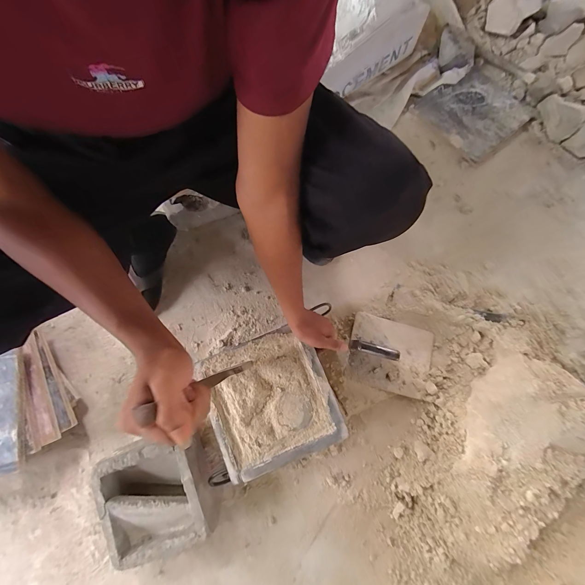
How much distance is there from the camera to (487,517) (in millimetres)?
544

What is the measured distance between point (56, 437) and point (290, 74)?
0.781 metres

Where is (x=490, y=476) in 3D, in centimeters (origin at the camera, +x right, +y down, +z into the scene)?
(40.0, 37.1, 53.8)

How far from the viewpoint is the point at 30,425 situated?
0.549 meters

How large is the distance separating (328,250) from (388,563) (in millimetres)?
732

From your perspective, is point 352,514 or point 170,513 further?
point 352,514

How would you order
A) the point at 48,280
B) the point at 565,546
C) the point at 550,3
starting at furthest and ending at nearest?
the point at 550,3
the point at 565,546
the point at 48,280

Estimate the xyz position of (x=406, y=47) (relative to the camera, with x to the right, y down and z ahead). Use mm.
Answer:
(300, -649, 705)

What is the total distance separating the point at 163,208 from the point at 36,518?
0.740 m

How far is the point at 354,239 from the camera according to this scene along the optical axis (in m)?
0.300

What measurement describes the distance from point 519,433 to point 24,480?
3.516 ft

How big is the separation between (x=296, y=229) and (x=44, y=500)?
819 mm

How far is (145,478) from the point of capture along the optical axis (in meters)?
0.563

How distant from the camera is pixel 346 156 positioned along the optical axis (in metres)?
0.271

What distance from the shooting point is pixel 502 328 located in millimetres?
623

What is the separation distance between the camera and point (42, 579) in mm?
569

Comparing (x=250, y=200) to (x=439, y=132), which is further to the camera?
(x=439, y=132)

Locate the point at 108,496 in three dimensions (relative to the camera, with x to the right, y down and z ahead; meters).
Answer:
(-0.360, 0.398, 0.520)

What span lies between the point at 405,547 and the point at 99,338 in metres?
0.864

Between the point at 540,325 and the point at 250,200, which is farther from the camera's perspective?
the point at 540,325

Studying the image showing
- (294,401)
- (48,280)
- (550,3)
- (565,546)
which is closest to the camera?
(48,280)

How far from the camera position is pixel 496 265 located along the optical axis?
0.687 metres

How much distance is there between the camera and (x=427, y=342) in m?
0.660
